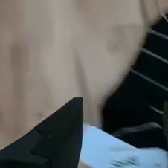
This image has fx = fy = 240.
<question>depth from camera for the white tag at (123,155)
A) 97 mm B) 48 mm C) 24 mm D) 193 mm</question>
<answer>D</answer>
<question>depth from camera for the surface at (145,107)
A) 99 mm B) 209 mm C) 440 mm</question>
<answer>B</answer>
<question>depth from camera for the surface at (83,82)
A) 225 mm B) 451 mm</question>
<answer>A</answer>
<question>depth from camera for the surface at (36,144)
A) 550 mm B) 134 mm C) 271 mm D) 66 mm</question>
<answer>D</answer>
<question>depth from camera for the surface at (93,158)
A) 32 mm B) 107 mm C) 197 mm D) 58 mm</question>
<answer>C</answer>
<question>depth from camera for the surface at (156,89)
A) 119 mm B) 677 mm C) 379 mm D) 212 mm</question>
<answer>D</answer>
